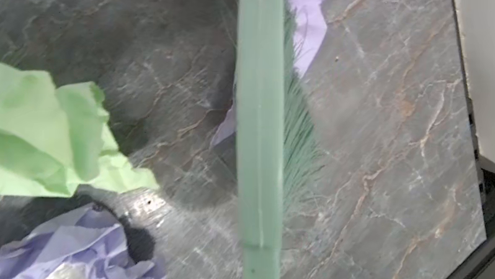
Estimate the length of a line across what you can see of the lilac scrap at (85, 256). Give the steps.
Physical size ≈ 5.7 cm
Edge pixels: (2, 247), (161, 265)
Size in pixels = √((161 − 2)² + (265 − 247)²) = 160 px
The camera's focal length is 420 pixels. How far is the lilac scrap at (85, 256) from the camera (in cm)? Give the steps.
Distance from the camera = focal length × physical size / size in pixels = 420 × 5.7 / 160 = 15.0 cm
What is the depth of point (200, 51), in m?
0.176
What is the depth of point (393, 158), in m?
0.246
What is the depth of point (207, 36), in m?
0.177
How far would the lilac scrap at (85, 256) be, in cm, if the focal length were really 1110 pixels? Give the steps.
Distance from the camera = focal length × physical size / size in pixels = 1110 × 5.7 / 160 = 39.5 cm
